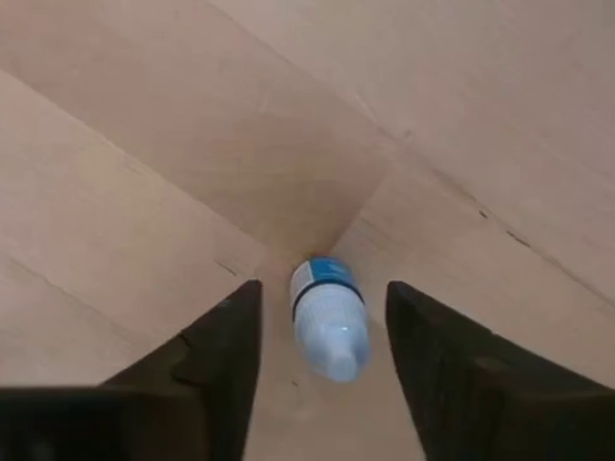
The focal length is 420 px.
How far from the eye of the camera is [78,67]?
0.109 m

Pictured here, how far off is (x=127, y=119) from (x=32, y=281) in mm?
57

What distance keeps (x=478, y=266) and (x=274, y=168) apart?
6.6 centimetres

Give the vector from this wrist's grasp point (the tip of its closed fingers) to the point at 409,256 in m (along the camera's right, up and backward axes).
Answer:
(0.022, 0.011, -0.012)

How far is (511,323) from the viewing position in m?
0.127

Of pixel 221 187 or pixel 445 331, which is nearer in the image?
pixel 445 331

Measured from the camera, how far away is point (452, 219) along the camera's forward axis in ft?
0.394

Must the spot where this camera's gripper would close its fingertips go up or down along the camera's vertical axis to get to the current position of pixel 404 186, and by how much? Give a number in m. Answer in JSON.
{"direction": "up", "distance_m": 0.031}

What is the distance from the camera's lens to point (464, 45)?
0.365 ft

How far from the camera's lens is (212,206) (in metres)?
0.118

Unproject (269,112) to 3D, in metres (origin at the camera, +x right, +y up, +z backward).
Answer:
(-0.010, 0.032, -0.113)

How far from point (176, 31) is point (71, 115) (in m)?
0.037

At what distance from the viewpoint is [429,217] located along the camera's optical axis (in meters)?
0.120

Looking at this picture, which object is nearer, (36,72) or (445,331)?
(445,331)

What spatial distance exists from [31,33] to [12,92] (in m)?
0.017

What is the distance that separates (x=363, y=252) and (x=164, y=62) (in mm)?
76

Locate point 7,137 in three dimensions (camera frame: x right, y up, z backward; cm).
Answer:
(-8.4, 2.6, -11.2)

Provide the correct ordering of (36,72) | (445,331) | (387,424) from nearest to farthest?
(445,331), (36,72), (387,424)

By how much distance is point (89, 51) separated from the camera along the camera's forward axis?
108 millimetres

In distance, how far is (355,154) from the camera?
0.116 meters

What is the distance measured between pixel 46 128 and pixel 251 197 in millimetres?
60

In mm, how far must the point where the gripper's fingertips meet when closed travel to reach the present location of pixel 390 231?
27

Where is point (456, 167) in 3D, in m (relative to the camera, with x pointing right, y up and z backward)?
(0.042, 0.018, -0.117)

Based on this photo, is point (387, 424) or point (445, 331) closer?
point (445, 331)

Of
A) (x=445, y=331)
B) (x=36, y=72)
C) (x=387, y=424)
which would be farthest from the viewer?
(x=387, y=424)

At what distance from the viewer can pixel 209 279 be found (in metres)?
0.122

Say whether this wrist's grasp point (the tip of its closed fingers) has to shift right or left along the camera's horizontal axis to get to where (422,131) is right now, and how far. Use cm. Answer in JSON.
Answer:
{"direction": "right", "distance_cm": 2.4}
